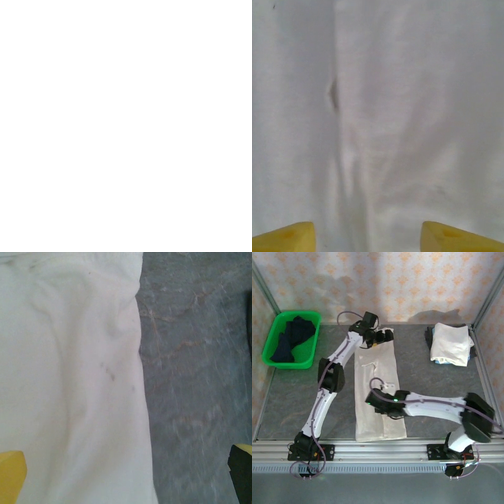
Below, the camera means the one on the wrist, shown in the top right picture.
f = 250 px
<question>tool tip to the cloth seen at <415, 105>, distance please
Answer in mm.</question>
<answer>97 millimetres</answer>
